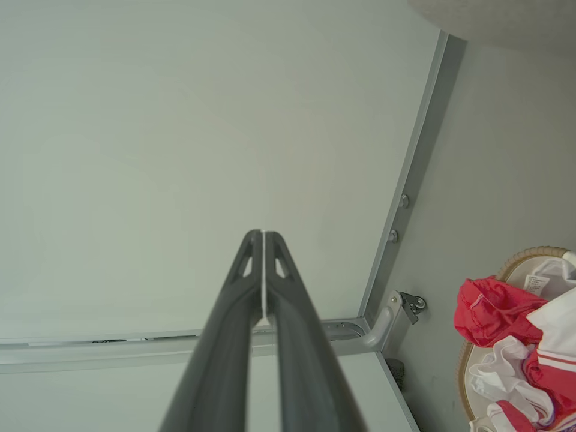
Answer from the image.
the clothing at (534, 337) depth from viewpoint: 39 cm.
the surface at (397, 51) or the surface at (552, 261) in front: The surface at (552, 261).
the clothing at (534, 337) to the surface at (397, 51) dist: 52 cm.
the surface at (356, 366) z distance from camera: 81 cm.
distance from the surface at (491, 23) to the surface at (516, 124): 36 cm.
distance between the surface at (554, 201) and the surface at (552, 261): 18 cm.
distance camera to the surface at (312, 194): 72 cm.
